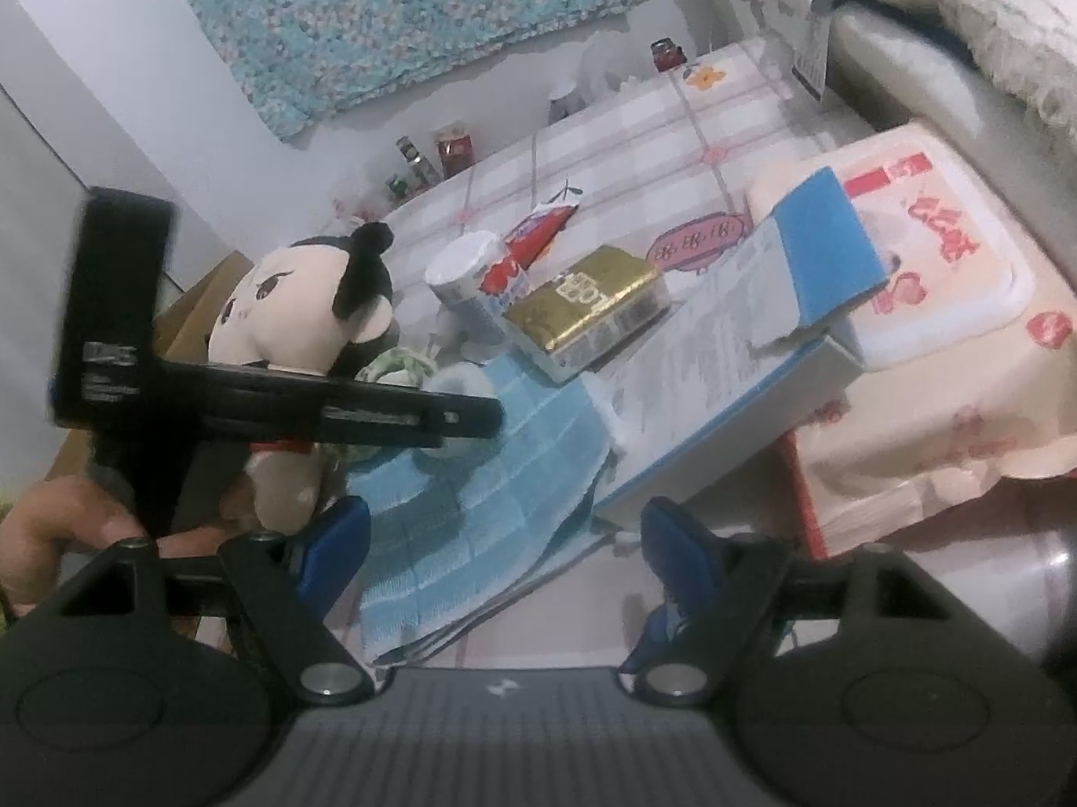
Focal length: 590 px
Would the gold tissue pack at [567, 323] be narrow enough for fingers opened to 100 mm? Return a boolean.

true

quick depth q: does the blue cloth at [331, 1] need to go farther from the cam or closer to the cam to get to the gold tissue pack at [567, 323]?

closer

To get the gold tissue pack at [567, 323] onto the blue cloth at [331, 1], is the required image direction down or up?

up

